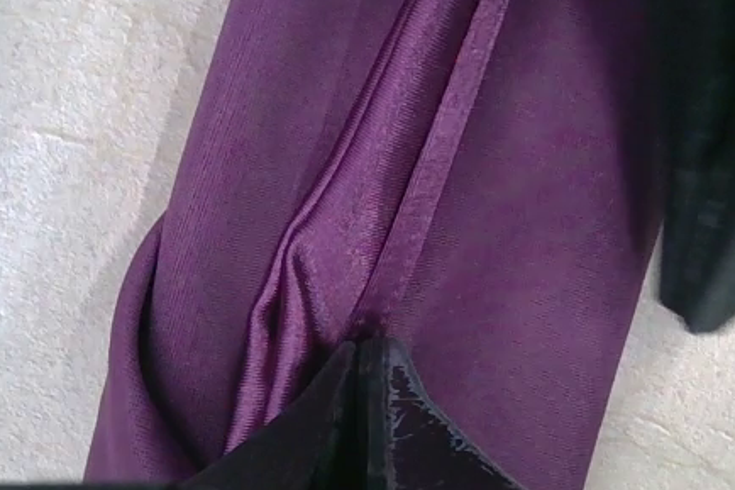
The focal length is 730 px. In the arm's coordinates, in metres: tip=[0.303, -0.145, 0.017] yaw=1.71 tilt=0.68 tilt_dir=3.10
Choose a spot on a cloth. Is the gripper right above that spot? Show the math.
Cloth: pixel (417, 192)
Where the gripper would land: (368, 341)
Offset right in the image ~ 0.009 m
Offset up in the image ~ 0.033 m
Image right, in the arm's axes = (cos(yaw), sin(yaw)) = (cos(1.71), sin(1.71)) = (-0.139, 0.990)
Image up, in the arm's axes = (-sin(yaw), cos(yaw)) = (-0.990, -0.139)
Move = offset right * image right + offset up * image up = 0.009 * (-0.139, 0.990) + 0.033 * (-0.990, -0.139) = (-0.034, 0.004) m
Target = tip + move = (0.303, -0.145) + (-0.034, 0.004) = (0.269, -0.141) m
Length of the move = sqrt((-0.034)**2 + 0.004**2) = 0.034 m
Lined up (within 0.02 m)? 0.034 >= 0.02, so no
